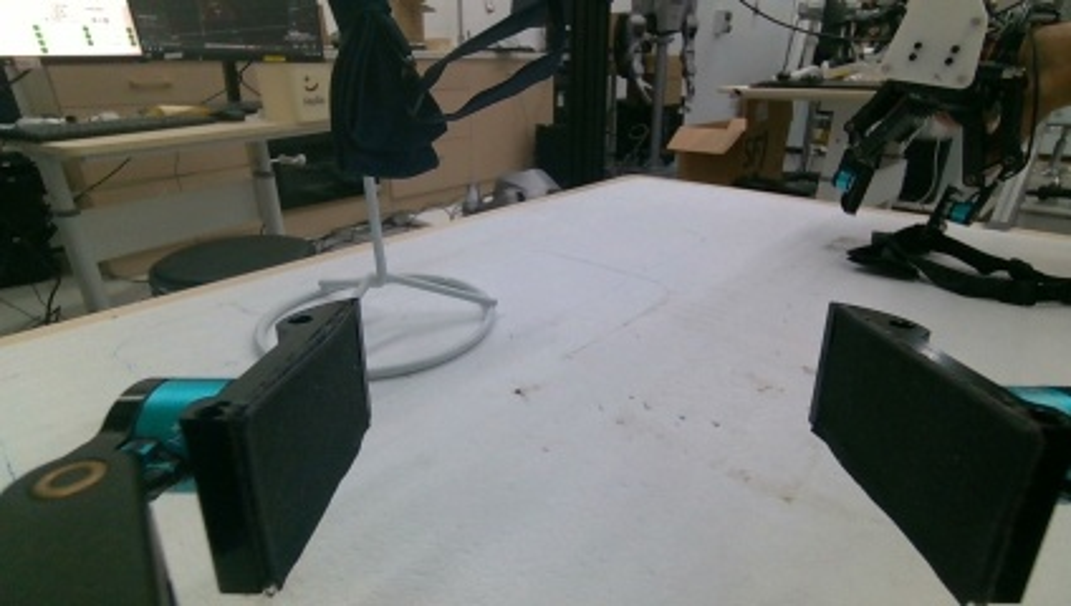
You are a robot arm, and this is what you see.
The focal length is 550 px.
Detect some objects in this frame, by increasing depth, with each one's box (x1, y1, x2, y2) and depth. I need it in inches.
- dark blue fabric bag: [328, 0, 563, 179], 7.1 in
- black strap: [849, 225, 1071, 306], 15.6 in
- black round stool: [149, 235, 316, 295], 43.1 in
- cardboard box: [253, 63, 331, 124], 57.1 in
- cardboard box: [667, 101, 793, 184], 93.2 in
- cardboard box: [644, 56, 685, 106], 143.1 in

